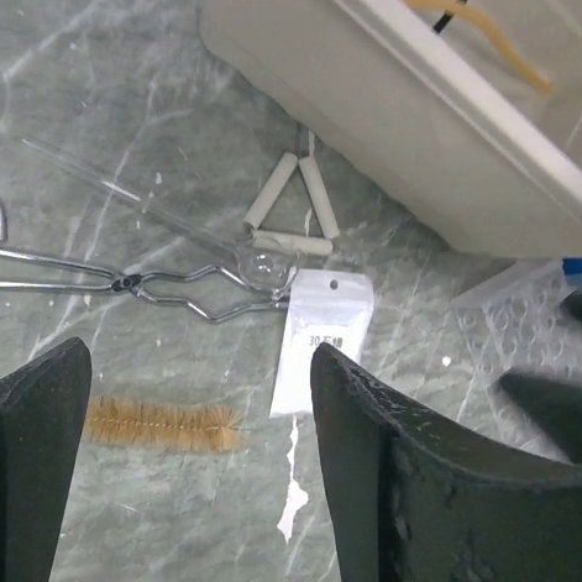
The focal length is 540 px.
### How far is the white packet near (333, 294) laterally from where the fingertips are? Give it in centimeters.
Right: 7.4 centimetres.

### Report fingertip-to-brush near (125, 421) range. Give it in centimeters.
About 16.2 centimetres.

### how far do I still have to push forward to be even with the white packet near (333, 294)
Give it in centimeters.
About 12.6 centimetres.

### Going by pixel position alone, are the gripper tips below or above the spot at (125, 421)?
Above.

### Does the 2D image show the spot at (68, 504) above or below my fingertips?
Below.

